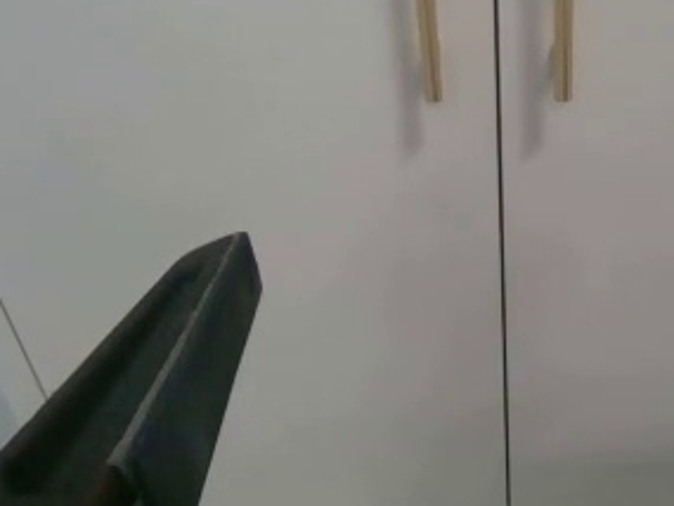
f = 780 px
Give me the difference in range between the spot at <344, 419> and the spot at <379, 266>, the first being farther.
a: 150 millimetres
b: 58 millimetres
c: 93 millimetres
c: 93 millimetres

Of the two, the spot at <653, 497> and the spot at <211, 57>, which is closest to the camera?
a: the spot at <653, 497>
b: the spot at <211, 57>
b: the spot at <211, 57>

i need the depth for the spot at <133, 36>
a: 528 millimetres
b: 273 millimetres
a: 528 millimetres

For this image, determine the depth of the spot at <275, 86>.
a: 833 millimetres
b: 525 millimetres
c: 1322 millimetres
b: 525 millimetres

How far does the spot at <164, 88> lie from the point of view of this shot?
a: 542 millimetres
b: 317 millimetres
a: 542 millimetres

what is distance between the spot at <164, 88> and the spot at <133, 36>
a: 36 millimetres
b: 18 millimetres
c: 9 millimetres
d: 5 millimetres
a: 36 millimetres

